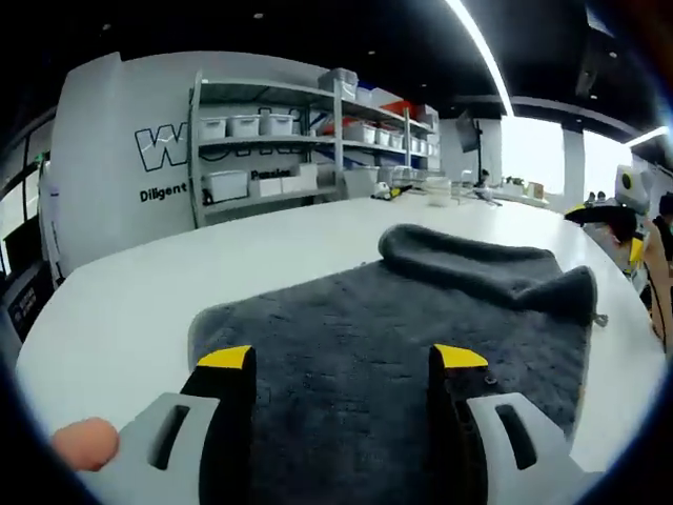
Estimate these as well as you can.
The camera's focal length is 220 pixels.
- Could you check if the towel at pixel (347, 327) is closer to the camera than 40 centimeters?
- yes
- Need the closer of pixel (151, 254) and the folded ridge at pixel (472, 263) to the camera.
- the folded ridge at pixel (472, 263)
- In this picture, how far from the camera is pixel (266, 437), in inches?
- 3.5 inches
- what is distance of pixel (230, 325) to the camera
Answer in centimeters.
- 19.1 centimeters
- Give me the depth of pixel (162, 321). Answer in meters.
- 0.195 meters
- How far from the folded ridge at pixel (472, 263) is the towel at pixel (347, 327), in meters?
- 0.212 meters
